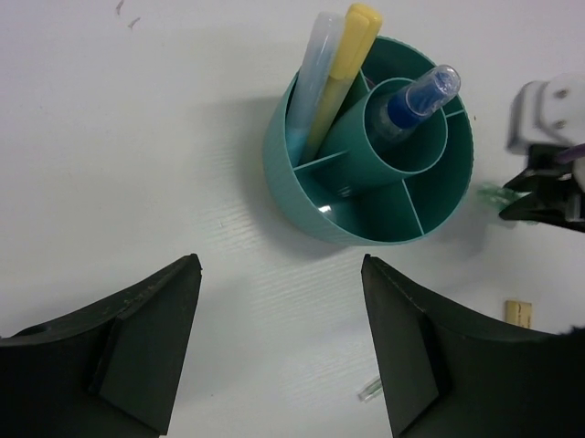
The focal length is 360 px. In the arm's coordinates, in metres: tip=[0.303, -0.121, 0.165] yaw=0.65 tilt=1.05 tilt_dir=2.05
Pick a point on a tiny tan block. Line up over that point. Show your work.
Tiny tan block: pixel (518, 312)
Spot straight below the gripper: (233, 270)
Error right in the image: about 0.294 m
Error up in the image: about -0.046 m
Image right, in the arm's axes = (cos(yaw), sin(yaw)) = (cos(0.65), sin(0.65)) = (0.796, 0.605)
Image up, in the arm's axes = (-sin(yaw), cos(yaw)) = (-0.605, 0.796)
Move = error right * image right + error up * image up = 0.294 * (0.796, 0.605) + (-0.046) * (-0.605, 0.796) = (0.262, 0.141) m
Target = tip + move = (0.303, -0.121) + (0.262, 0.141) = (0.565, 0.020) m
Distance to move = sqrt(0.262^2 + 0.141^2) = 0.298 m
Lined up to begin with (within 0.02 m)? 0.298 >= 0.02, so no
